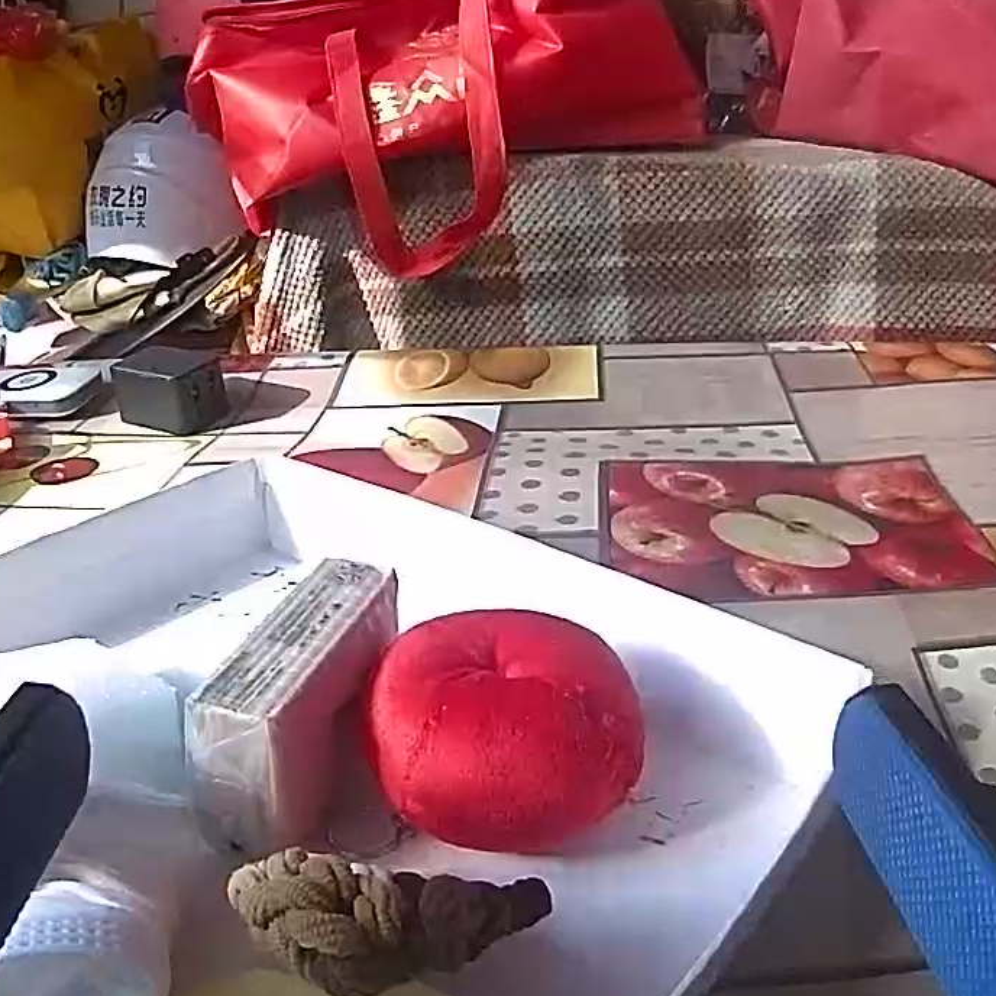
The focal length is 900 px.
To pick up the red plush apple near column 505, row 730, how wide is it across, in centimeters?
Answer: Roughly 6.4 cm
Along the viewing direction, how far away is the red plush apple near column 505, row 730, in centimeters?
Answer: Roughly 18.6 cm
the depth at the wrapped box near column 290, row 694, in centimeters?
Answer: Roughly 19.0 cm
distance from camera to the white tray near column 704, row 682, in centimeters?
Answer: Roughly 22.9 cm
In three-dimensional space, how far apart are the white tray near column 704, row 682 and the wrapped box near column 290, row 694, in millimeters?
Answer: Roughly 111 mm
